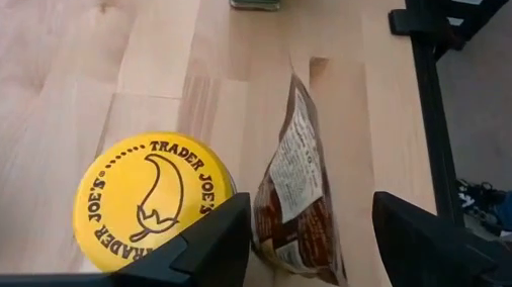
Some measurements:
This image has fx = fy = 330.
To keep clear of the yellow-lidded jar seen at [154, 201], should the operator jog the gripper to the right or left, as seen in the camera image?
Answer: right
Which way should I slide the picture under the crop box to centre the yellow-lidded jar seen at [154, 201], left or right?
Answer: right
